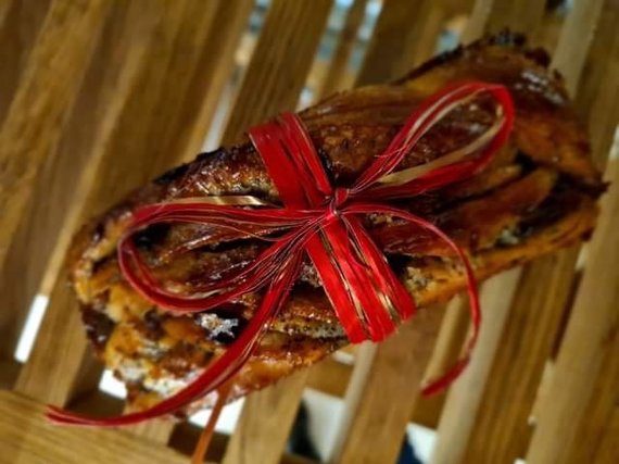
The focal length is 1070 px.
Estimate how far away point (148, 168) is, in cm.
60.6
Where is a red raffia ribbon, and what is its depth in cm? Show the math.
Location: (318, 238)
Endpoints: (48, 414), (510, 121)
Size in the image = sqrt((510 - 48)**2 + (414 - 121)**2) = 547 px
Physical size ~ 24.6 cm
Depth = focal length * physical size / size in the image = 1070 * 24.6 / 547 = 48.1 cm
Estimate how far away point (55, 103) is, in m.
0.563
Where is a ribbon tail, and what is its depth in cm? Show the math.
Location: (211, 371)
Endpoints: (57, 423), (300, 264)
Size in the image = sqrt((300 - 57)**2 + (423 - 264)**2) = 290 px
Physical size ~ 13.2 cm
Depth = focal length * physical size / size in the image = 1070 * 13.2 / 290 = 48.7 cm
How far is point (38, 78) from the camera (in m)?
0.561
